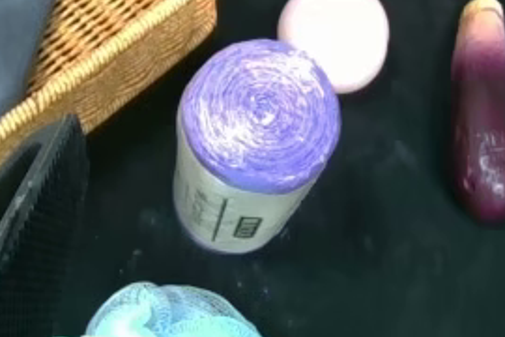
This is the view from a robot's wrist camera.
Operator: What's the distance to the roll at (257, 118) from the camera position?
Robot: 23.1 cm
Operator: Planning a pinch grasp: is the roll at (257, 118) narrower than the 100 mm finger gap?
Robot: Yes
